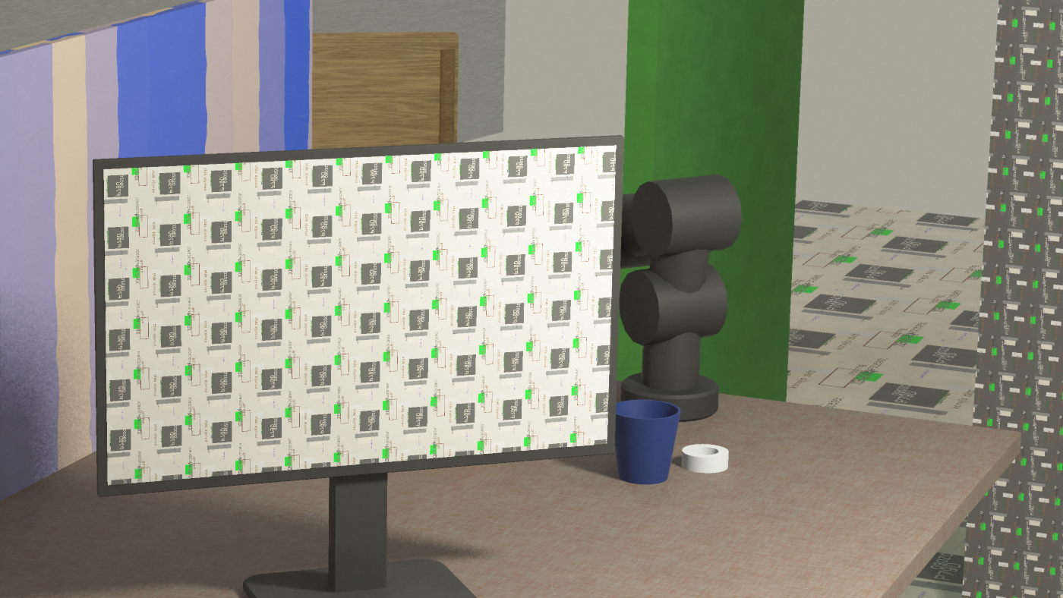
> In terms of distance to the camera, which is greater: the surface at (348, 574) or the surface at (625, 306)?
surface at (625, 306)
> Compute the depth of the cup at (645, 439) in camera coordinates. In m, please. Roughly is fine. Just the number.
3.4
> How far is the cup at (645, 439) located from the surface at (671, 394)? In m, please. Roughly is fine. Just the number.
0.3
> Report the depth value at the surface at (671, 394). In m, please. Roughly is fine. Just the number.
3.7
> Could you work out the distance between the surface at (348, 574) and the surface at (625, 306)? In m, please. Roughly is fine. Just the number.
0.8
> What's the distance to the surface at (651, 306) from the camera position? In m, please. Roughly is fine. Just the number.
3.7
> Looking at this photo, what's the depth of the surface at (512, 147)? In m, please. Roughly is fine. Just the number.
3.0
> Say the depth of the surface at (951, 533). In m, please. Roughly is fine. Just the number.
3.4
